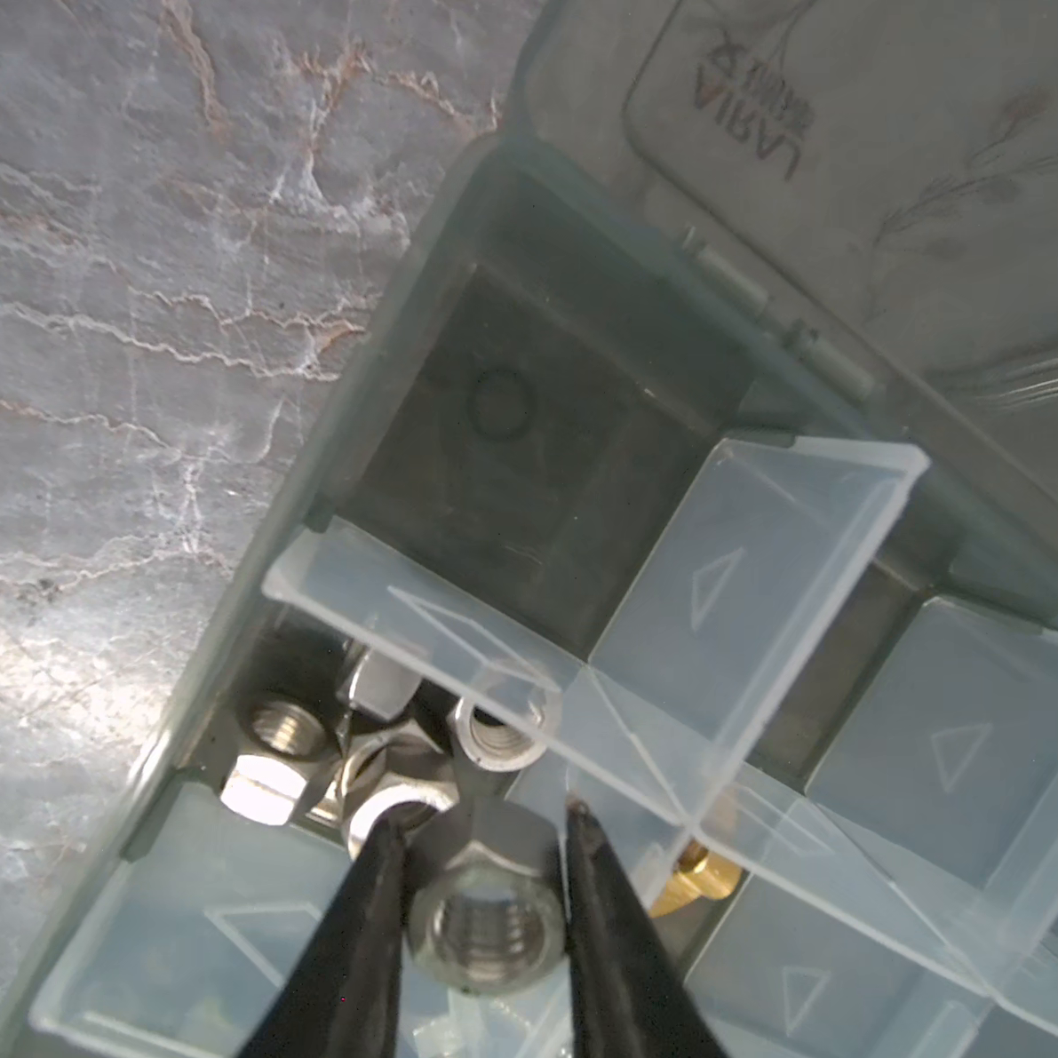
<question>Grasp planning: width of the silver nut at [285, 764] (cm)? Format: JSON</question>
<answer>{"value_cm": 1.9}</answer>
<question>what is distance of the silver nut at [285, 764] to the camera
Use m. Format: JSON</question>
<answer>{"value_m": 0.115}</answer>
